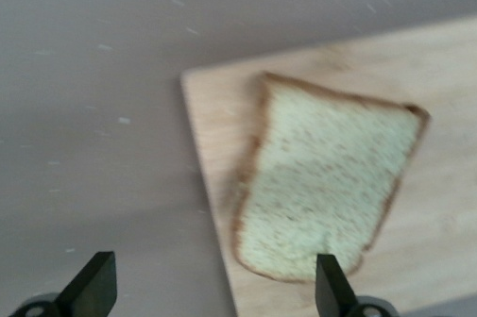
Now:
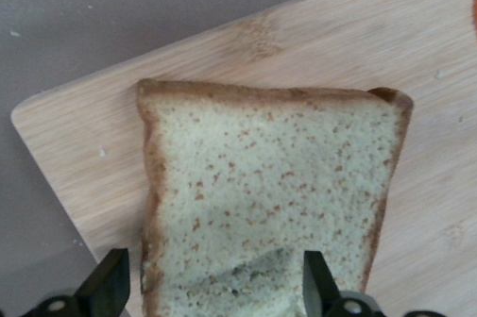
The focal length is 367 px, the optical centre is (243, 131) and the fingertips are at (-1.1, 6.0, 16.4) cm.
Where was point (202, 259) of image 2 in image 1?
[275, 190]
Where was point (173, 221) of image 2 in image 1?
[264, 160]
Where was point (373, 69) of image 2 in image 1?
[407, 90]
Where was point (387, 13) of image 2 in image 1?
[424, 55]
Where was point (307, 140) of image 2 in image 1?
[356, 127]
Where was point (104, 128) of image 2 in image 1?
[233, 96]
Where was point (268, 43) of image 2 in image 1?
[342, 62]
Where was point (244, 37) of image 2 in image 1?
[327, 55]
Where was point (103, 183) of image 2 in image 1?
[223, 131]
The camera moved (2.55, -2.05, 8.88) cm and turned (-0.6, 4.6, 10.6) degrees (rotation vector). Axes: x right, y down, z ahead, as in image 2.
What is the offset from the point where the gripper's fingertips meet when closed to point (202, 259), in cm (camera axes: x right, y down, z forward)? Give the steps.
Same point in image 1: (275, 190)
Lens distortion: small
Without the rotation = (275, 190) rotated by (0.6, -4.6, -10.6) degrees = (255, 182)
Disparity in y = 182 - 259 = -77 px
Pixels from centre = 182 - 131 = 51 px
Depth = (focal length · move down - pixels from centre · move ahead) / disparity = (367 · (-2.05) - 51 · 8.88) / (-77) = (-752.35 - 452.88) / (-77) = -1205.23 / (-77) = 15.7 cm
Right of the camera = (x - centre x) · depth / focal length = (202 - 243) · 15.7 / 367 = -1.8 cm
Down from the camera = (y - centre y) · depth / focal length = (259 - 131) · 15.7 / 367 = 5.5 cm
Offset = (right, down, depth) - fingertips = (-1.8, 5.5, 15.7) - (-1.1, 6.0, 16.4) = (-0.7, -0.5, -0.7) cm
If I closed now, would that point be between the fingertips? yes
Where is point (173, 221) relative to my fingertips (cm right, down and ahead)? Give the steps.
Same point in image 1: (264, 160)
Lens distortion: small
Without the rotation = (264, 160) rotated by (0.6, -4.6, -10.6) degrees = (239, 154)
Disparity in y = 154 - 221 = -67 px
Pixels from centre = 154 - 131 = 23 px
Depth = (focal length · move down - pixels from centre · move ahead) / disparity = (367 · (-2.05) - 23 · 8.88) / (-67) = (-752.35 - 204.24) / (-67) = -956.59 / (-67) = 14.3 cm
Right of the camera = (x - centre x) · depth / focal length = (173 - 243) · 14.3 / 367 = -2.7 cm
Down from the camera = (y - centre y) · depth / focal length = (221 - 131) · 14.3 / 367 = 3.5 cm
Offset = (right, down, depth) - fingertips = (-2.7, 3.5, 14.3) - (-1.1, 6.0, 16.4) = (-1.6, -2.5, -2.1) cm
If I closed now, would that point be between the fingertips? no
